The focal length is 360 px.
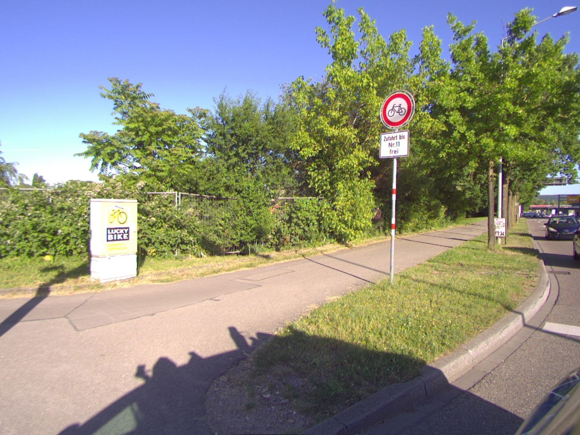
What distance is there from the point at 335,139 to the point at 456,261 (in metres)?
5.44

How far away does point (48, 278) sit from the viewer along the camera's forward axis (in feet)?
20.7

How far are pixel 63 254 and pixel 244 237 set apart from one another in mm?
5301

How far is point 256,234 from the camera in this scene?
488 inches

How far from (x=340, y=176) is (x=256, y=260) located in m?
5.47

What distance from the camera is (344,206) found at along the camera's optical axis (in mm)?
13838

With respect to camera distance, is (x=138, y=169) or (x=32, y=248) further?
(x=138, y=169)

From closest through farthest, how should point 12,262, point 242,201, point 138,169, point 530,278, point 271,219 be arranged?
point 530,278 → point 12,262 → point 138,169 → point 242,201 → point 271,219

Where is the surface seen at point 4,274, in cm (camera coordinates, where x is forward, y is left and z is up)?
(672, 555, -107)

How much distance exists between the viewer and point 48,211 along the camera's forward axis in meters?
9.31

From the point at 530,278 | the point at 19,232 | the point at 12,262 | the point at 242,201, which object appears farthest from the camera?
the point at 242,201

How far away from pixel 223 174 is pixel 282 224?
115 inches

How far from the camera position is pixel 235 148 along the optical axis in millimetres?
11519

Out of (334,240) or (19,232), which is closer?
(19,232)

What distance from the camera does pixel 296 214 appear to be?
14.1 metres

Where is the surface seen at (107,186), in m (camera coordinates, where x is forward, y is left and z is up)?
(9.49, 4.93, 0.80)

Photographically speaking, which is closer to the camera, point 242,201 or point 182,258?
point 182,258

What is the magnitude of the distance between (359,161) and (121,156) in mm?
8480

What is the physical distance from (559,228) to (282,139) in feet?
66.5

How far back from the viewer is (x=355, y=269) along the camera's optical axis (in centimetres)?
871

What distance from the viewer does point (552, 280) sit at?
8.37m

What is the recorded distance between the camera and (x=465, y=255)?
11529mm

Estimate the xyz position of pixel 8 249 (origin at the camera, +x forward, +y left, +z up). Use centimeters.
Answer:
(957, 779, -85)
